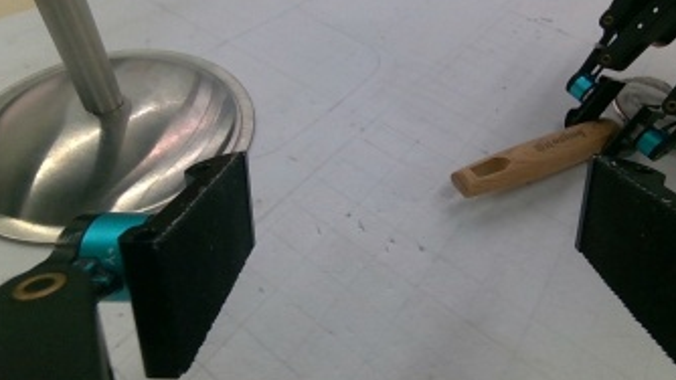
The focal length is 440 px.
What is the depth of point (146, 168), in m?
0.219
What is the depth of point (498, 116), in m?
0.285
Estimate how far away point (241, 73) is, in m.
0.288
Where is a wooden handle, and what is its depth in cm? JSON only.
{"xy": [553, 152], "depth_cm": 24.1}
